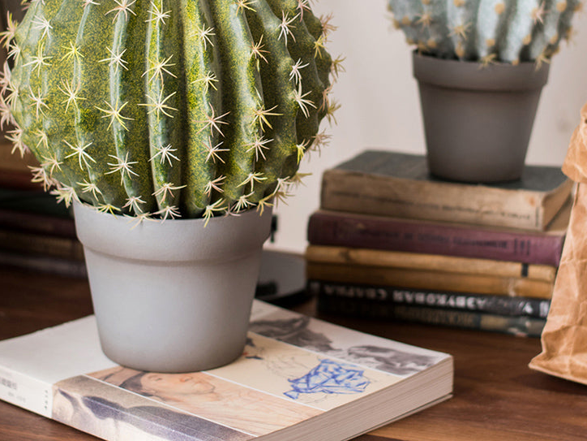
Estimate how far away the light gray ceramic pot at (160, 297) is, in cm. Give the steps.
Edge pixels: (74, 224), (270, 224)
Real size ≈ 15.2 cm
Size in the image = 270 − 74 = 196 px
Focal length ≈ 2110 px
Distance from the camera = focal length × real size ÷ size in the image = 2110 × 15.2 ÷ 196 = 163.6 cm
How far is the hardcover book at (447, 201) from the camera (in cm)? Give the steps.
Edge pixels: (322, 175), (568, 199)
Real size ≈ 21.5 cm
Size in the image = √((568 − 322)² + (199 − 175)²) = 247 px
Distance from the camera = focal length × real size ÷ size in the image = 2110 × 21.5 ÷ 247 = 183.7 cm
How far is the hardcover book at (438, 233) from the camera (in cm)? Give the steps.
Edge pixels: (306, 238), (566, 228)
Real size ≈ 22.3 cm
Size in the image = √((566 − 306)² + (238 − 228)²) = 260 px
Distance from the camera = focal length × real size ÷ size in the image = 2110 × 22.3 ÷ 260 = 181.0 cm
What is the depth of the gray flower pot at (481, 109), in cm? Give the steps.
Edge pixels: (413, 69), (549, 69)
Real size ≈ 11.9 cm
Size in the image = 549 − 413 = 136 px
Distance from the camera = focal length × real size ÷ size in the image = 2110 × 11.9 ÷ 136 = 184.6 cm
